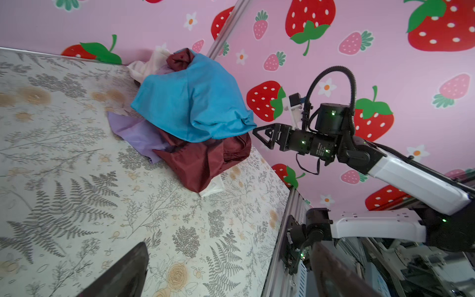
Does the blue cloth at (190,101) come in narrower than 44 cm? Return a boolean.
true

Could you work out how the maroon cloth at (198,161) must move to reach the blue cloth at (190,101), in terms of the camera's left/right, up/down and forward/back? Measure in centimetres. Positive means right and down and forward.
[-1.8, -13.0, -0.5]

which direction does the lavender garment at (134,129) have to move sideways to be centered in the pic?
right

